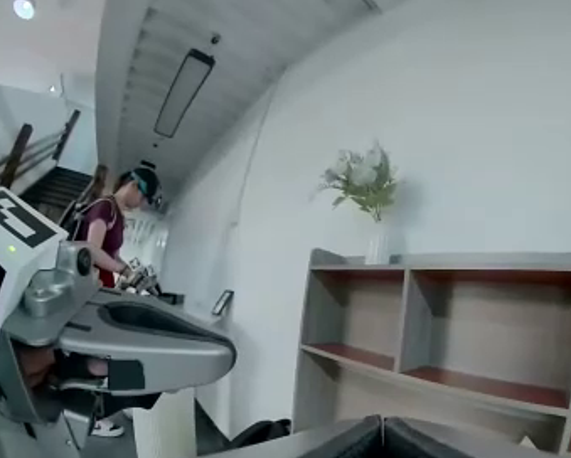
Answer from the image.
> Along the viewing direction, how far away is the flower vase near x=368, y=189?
64.8 cm
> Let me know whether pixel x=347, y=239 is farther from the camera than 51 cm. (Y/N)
Y
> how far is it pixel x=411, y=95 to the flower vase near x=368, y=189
47.2 cm
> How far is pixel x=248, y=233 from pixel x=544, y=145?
138.6 cm
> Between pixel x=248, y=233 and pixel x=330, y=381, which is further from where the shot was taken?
Pixel x=248, y=233
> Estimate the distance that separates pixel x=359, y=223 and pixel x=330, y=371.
48.0 cm
